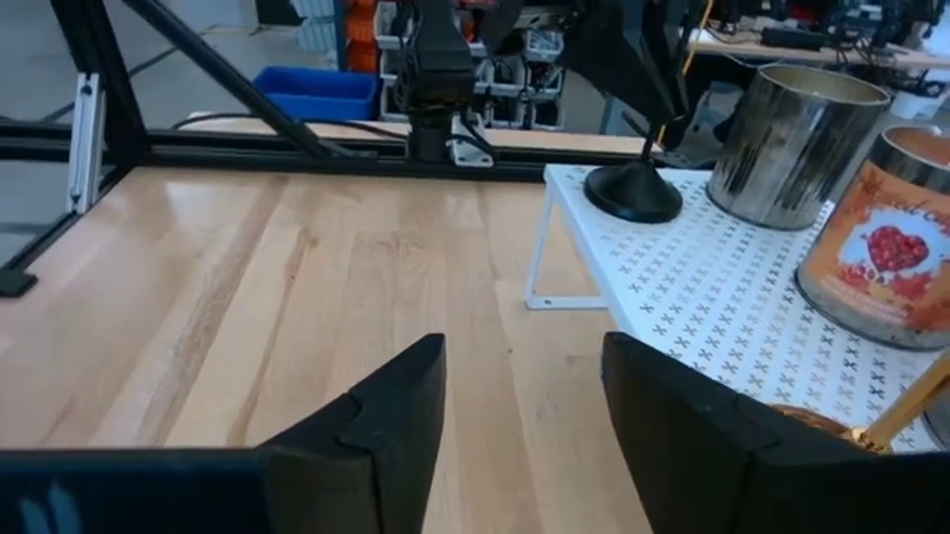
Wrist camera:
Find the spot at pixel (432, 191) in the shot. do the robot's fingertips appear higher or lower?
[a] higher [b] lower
b
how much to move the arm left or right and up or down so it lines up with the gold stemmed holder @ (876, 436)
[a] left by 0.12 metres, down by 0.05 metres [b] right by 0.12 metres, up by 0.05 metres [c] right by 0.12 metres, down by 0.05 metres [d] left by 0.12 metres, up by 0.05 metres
c
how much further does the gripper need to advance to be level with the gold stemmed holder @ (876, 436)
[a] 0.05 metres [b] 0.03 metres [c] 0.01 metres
b
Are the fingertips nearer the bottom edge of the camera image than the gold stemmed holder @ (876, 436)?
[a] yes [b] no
b
